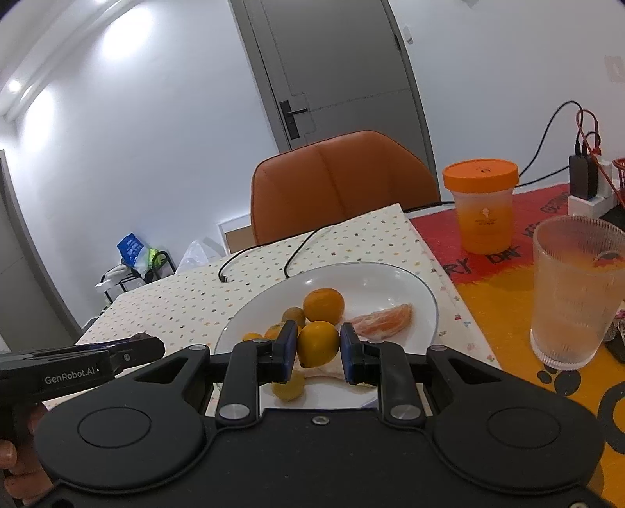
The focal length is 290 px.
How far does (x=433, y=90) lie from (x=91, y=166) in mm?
2319

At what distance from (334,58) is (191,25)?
3.066 feet

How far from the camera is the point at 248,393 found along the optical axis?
0.211 ft

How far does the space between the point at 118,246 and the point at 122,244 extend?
3.5 cm

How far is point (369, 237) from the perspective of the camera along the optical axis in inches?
18.72

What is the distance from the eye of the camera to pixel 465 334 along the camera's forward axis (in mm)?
226

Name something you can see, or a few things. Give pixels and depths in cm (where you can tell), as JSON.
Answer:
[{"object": "small yellow fruit", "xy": [289, 387]}, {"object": "orange-lidded jar", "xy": [483, 207], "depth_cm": 30.6}, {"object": "plate", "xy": [374, 277], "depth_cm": 30.9}, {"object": "ribbed glass", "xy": [574, 288]}, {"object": "peeled segment", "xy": [384, 325], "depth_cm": 24.5}, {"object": "yellow-orange fruit", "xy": [318, 343], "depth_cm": 12.0}]

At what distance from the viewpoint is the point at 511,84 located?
25.59 inches

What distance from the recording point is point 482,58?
0.72 metres

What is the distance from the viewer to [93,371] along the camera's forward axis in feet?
0.38

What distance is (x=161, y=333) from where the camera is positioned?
1.281 feet

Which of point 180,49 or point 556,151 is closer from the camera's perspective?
point 556,151

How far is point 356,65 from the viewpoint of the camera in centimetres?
139.9

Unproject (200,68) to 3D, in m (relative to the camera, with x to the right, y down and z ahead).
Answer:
(-0.727, -1.152, 1.381)

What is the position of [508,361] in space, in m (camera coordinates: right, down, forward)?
(0.153, 0.084, 0.193)

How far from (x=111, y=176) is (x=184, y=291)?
5.957 feet

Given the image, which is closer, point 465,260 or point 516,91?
point 465,260

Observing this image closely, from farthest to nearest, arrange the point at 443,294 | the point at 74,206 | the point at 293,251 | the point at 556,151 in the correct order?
the point at 74,206, the point at 556,151, the point at 293,251, the point at 443,294
